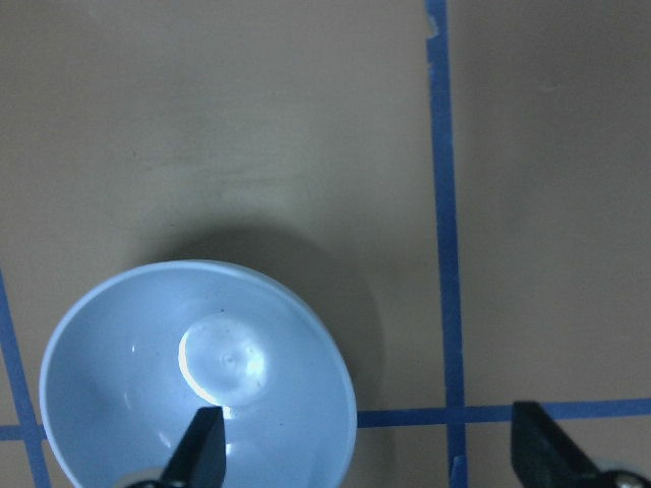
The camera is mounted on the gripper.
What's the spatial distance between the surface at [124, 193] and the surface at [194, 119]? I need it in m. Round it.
Roughly 0.05 metres in a straight line.
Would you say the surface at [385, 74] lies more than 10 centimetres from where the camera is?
Yes.
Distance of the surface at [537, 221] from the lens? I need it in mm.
Around 235 millimetres.
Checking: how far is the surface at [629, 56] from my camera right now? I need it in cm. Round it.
That's 22 centimetres.
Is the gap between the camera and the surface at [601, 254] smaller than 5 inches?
No.
